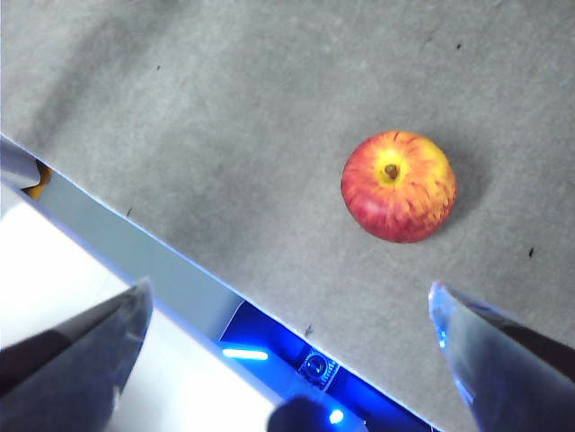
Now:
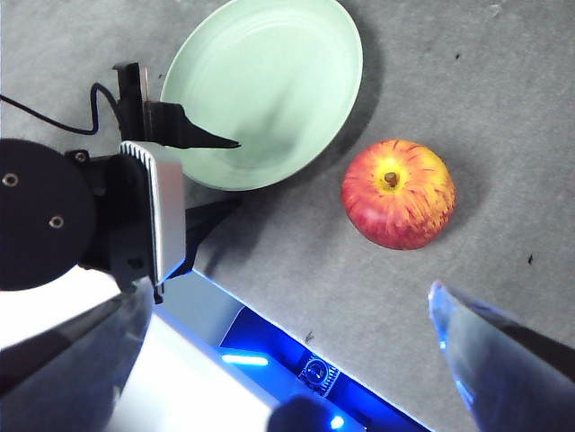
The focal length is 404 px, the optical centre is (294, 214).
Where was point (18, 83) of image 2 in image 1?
[16, 76]
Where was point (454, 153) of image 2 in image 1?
[455, 145]
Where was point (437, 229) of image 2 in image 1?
[438, 222]
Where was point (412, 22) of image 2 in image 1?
[413, 11]
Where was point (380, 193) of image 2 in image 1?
[380, 185]
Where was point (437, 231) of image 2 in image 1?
[437, 224]
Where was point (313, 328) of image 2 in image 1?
[312, 322]
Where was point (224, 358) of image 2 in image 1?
[224, 353]
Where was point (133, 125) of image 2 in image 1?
moved
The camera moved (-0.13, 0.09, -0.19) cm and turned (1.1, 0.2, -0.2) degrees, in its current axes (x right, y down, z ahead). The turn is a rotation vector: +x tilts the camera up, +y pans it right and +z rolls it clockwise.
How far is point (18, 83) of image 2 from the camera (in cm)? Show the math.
In image 1: (16, 76)
Lens distortion: small
With the camera's turn undone = (16, 76) rotated by (-1.1, -0.2, 0.2) degrees = (16, 83)
Disparity in x = 16 - 18 = -2 px, too small to triangulate
Estimated depth ≈ 54.9 cm
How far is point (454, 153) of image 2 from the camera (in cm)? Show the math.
In image 1: (455, 145)
Lens distortion: small
With the camera's turn undone = (455, 145) rotated by (-1.1, -0.2, 0.2) degrees = (453, 154)
Disparity in x = 453 - 454 = -1 px, too small to triangulate
Estimated depth ≈ 30.6 cm
